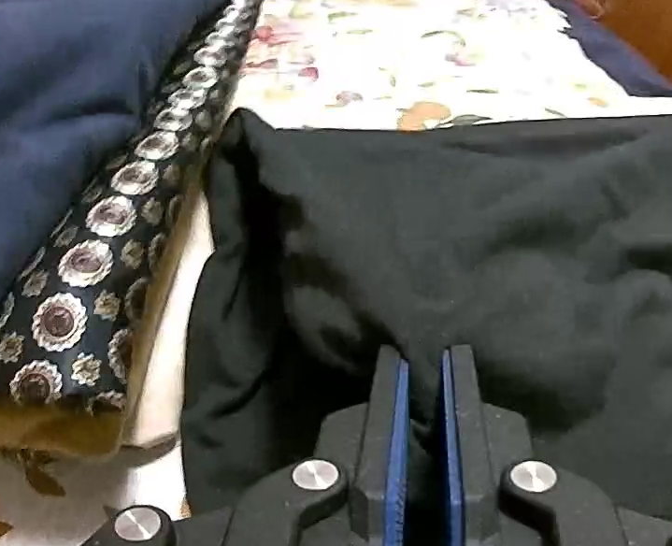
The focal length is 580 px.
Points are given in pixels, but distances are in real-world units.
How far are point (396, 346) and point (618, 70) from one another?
44.51 inches

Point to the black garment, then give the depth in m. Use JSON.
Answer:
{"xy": [628, 251], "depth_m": 0.221}

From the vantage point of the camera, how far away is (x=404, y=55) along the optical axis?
0.994 m

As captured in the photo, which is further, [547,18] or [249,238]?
[547,18]

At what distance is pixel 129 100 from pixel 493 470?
160 mm

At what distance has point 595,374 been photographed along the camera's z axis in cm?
18.5

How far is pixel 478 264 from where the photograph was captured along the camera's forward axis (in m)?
0.214

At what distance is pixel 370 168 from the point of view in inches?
9.07

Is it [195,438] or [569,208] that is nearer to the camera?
[195,438]

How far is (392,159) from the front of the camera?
236 mm

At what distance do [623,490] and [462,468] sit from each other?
11.3 centimetres

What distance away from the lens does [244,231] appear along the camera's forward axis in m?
0.217

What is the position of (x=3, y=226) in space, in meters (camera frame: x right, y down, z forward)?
(-0.086, -0.010, 0.131)

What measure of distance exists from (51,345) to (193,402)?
6.0 centimetres

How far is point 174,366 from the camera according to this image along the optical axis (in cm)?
19.0

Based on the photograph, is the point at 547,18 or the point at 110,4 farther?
the point at 547,18

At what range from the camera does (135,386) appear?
160 millimetres

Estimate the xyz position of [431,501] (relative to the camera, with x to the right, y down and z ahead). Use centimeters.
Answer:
(1.8, 4.8, 11.4)
